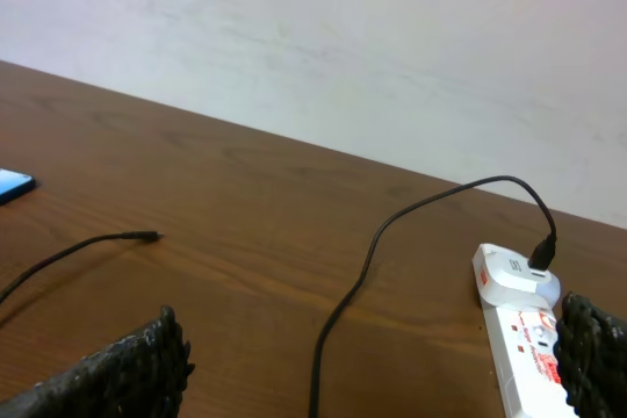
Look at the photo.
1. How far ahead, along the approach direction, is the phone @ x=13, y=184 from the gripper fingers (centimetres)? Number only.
26.0
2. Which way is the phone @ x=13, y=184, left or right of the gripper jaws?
left
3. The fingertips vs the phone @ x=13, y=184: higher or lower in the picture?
lower
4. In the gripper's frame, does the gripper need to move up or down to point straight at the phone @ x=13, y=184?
down
